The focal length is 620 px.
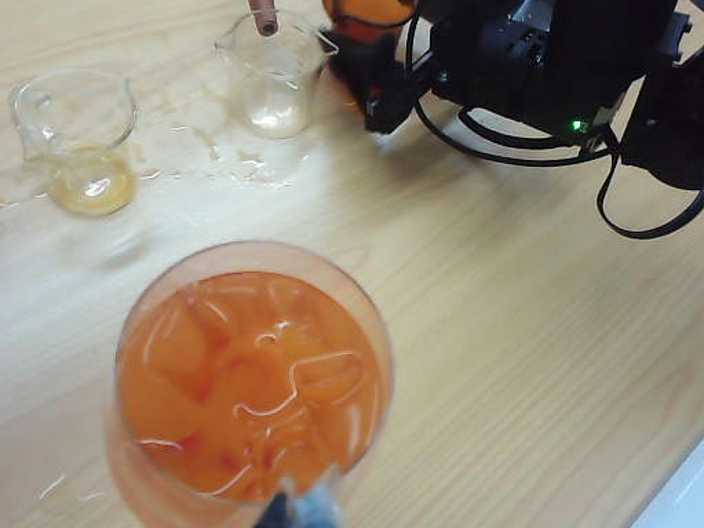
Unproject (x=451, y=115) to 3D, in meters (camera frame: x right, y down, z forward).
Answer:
(0.075, -0.113, 0.476)

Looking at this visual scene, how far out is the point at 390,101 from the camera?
15.79 inches

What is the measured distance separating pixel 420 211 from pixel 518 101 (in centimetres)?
9.7

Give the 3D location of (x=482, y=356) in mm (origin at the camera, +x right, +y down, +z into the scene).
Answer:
(80, 57, 383)

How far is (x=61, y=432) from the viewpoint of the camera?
0.312 metres

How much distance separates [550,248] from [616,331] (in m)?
0.070

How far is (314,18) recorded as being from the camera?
19.48 inches

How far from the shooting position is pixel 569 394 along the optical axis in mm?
384

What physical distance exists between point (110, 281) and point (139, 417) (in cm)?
22.2

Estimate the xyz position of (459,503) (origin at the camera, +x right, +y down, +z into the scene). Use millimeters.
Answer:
(58, 129, 337)

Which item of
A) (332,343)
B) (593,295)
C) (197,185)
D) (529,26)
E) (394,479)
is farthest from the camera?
(593,295)

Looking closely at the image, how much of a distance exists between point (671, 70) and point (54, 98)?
0.367m

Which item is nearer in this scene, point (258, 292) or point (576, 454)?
point (258, 292)

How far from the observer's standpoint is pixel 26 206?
1.200ft

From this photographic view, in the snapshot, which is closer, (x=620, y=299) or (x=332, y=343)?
(x=332, y=343)

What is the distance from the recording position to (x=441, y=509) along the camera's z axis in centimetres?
33.4

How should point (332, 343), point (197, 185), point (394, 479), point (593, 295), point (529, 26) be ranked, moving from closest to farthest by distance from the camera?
point (332, 343), point (394, 479), point (529, 26), point (197, 185), point (593, 295)

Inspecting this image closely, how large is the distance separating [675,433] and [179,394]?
34.1 centimetres

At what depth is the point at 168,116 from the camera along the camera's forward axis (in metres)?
0.418

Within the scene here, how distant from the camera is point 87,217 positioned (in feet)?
1.216

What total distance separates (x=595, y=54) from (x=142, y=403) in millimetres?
279

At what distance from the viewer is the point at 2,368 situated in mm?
320
